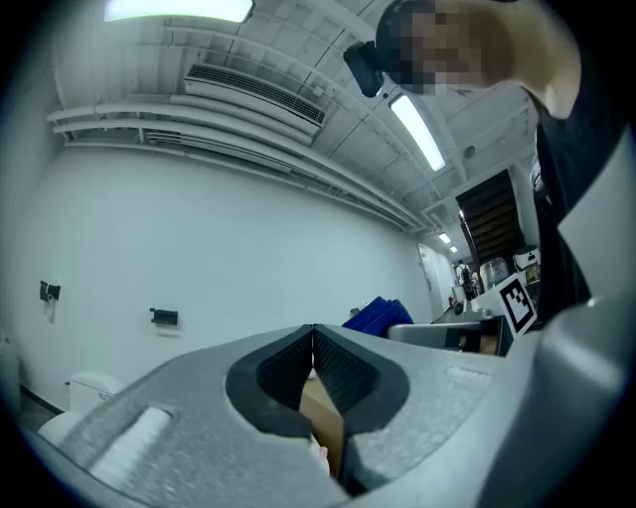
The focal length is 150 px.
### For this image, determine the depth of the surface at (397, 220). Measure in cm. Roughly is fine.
about 281 centimeters

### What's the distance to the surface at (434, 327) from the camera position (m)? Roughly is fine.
about 0.12 meters

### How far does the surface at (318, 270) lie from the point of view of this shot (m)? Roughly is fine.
about 1.57 meters

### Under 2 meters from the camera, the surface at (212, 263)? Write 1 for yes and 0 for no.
1

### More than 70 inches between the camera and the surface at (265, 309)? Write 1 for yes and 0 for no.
0

